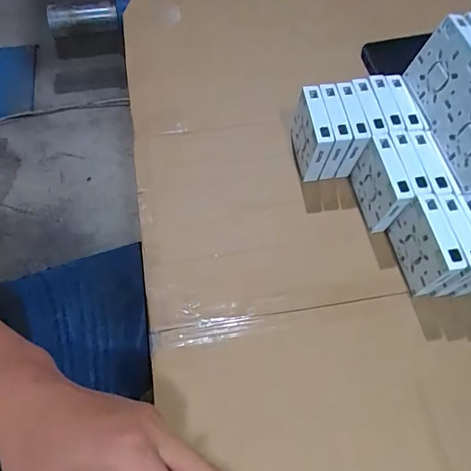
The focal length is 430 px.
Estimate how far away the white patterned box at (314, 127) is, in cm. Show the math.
Endpoints: (302, 88), (318, 179)
Physical span ≈ 11.9 cm
Span in the image = √((318 − 302)² + (179 − 88)²) = 92 px
Depth = focal length × physical span ÷ span in the image = 430 × 11.9 ÷ 92 = 55.6 cm
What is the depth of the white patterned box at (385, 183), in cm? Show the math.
Endpoints: (366, 146), (394, 218)
Physical span ≈ 9.2 cm
Span in the image = √((394 − 366)² + (218 − 146)²) = 77 px
Depth = focal length × physical span ÷ span in the image = 430 × 9.2 ÷ 77 = 51.4 cm
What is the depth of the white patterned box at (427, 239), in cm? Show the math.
Endpoints: (406, 206), (442, 285)
Physical span ≈ 9.6 cm
Span in the image = √((442 − 406)² + (285 − 206)²) = 87 px
Depth = focal length × physical span ÷ span in the image = 430 × 9.6 ÷ 87 = 47.4 cm
